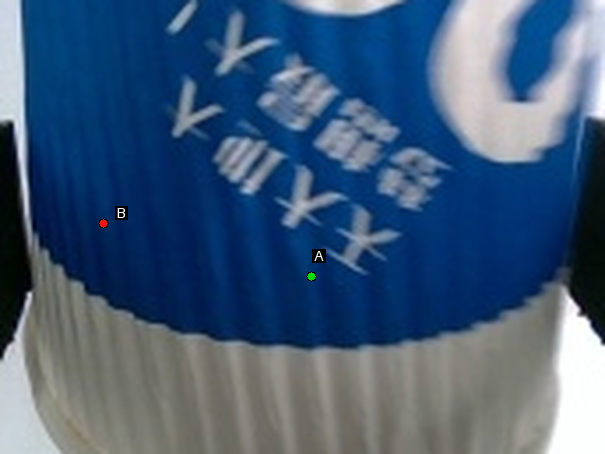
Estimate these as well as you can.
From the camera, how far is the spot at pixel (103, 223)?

81 millimetres

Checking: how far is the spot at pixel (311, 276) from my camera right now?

79 millimetres

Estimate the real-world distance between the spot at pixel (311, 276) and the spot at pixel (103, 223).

23 millimetres

